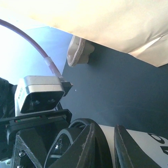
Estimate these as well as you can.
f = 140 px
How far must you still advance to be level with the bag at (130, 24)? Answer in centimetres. 4.5 centimetres.
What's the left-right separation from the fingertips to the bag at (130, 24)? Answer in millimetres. Right by 19 millimetres.
